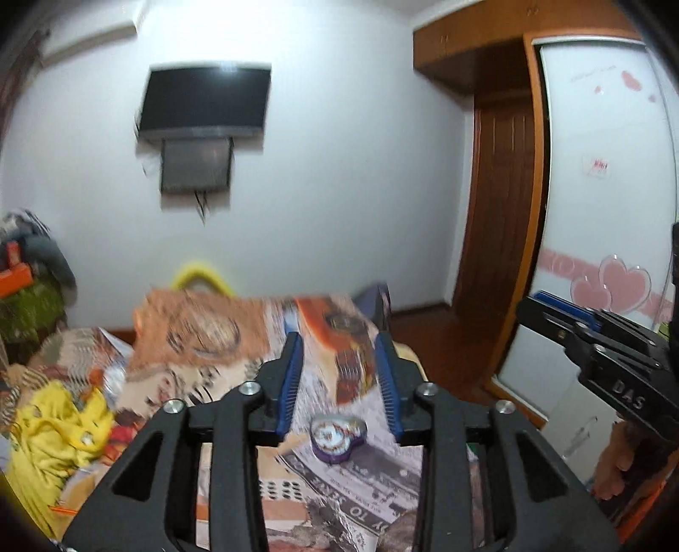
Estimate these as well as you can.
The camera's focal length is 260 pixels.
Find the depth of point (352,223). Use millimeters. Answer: 1686 mm
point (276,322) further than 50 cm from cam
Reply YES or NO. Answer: YES
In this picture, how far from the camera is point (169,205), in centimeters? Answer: 116.9 cm
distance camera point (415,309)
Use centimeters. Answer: 220.4 cm
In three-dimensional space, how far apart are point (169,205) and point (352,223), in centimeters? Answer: 113.6 cm
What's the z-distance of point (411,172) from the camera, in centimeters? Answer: 176.5 cm
